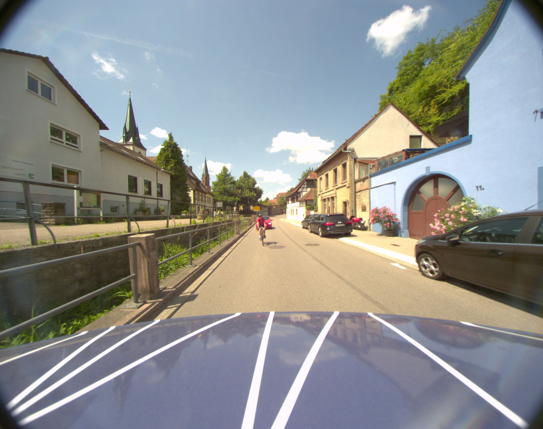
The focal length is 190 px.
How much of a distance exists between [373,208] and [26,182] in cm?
2147

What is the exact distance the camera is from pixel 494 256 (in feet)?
9.59

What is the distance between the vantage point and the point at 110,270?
406 centimetres

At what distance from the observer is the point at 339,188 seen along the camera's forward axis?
1813cm

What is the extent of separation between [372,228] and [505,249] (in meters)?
10.8

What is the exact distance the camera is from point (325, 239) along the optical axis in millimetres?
11449

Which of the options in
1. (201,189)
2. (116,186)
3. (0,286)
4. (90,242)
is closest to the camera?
(0,286)

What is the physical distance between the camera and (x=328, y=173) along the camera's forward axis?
21235mm

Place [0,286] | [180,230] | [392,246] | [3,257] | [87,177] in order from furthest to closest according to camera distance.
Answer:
[87,177]
[392,246]
[180,230]
[3,257]
[0,286]

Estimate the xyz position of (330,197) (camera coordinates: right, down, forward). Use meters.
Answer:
(6.28, -2.09, 20.65)

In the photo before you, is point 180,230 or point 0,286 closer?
point 0,286

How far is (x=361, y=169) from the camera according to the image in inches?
621

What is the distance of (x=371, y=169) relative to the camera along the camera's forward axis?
13.3 m

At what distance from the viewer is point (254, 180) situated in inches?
2363

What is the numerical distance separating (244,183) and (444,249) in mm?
60056

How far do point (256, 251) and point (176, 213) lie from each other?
2399 cm

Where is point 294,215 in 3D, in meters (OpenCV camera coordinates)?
(4.44, -0.25, 38.88)

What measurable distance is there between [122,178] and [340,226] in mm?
20869

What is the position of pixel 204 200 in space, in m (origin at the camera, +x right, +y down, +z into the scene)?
(-14.65, -3.42, 40.83)

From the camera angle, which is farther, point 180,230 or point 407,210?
point 407,210

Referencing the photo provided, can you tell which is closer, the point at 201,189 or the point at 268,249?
the point at 268,249

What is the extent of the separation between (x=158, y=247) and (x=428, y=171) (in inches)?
419

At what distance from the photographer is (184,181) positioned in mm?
30007
